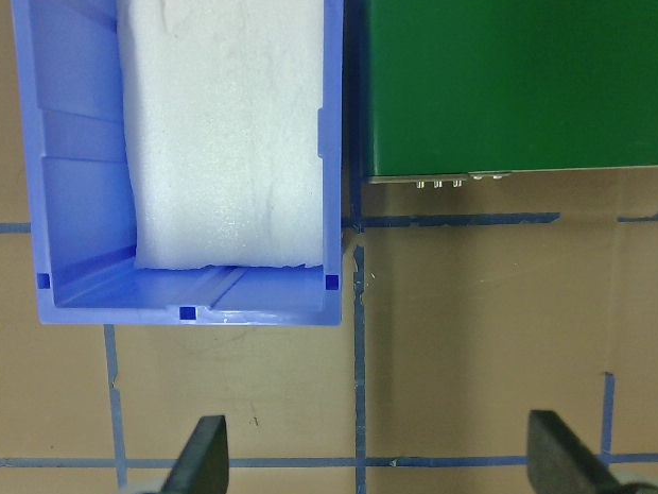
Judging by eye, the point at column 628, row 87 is 36.0 centimetres from the camera.
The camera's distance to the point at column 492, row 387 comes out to 47.2 centimetres.
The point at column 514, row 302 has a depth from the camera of 45.9 centimetres.
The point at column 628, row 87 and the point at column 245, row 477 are 48.2 centimetres apart.
